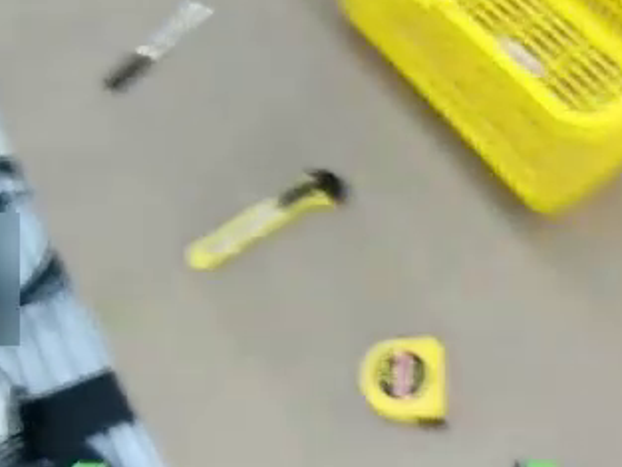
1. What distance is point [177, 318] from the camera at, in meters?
0.584 meters
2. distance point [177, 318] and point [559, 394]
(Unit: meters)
0.309 meters
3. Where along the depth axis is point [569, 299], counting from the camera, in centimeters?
54.6 centimeters
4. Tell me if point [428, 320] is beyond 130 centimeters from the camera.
no
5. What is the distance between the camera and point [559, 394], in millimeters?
513 millimeters
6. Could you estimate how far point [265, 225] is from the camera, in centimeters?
60.7 centimeters
